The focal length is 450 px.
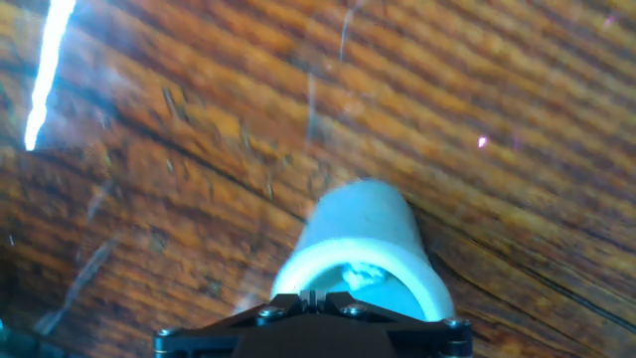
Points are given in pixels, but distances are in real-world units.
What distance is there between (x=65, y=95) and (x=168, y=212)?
0.15 m

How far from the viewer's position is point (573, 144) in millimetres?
403

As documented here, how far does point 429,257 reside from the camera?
18.00 inches

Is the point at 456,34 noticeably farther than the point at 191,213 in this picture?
No

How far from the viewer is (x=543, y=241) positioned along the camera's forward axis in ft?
1.44

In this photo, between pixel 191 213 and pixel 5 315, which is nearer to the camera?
pixel 191 213

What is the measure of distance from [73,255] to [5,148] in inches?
5.20

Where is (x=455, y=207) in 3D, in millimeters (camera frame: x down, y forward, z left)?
(31, 435, -130)

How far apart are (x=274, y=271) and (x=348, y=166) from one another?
14.5cm

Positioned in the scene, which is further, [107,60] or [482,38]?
[107,60]

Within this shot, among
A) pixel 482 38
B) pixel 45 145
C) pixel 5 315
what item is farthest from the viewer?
pixel 5 315

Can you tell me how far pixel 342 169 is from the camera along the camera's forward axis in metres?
0.43

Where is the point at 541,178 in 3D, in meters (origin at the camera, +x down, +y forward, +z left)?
(0.003, 0.417, -0.203)

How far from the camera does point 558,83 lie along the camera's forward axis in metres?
0.39

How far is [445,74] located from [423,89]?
22 mm

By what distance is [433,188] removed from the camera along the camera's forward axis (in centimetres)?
43.1

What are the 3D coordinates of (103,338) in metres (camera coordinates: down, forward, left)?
(0.197, 0.542, 0.261)

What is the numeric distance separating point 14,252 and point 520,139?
0.55 meters

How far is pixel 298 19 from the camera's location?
39.0 centimetres

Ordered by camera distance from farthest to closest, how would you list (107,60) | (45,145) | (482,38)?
(45,145) → (107,60) → (482,38)

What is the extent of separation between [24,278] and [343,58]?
1.460ft

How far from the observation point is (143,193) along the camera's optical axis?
467 millimetres

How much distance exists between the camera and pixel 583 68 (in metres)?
0.38
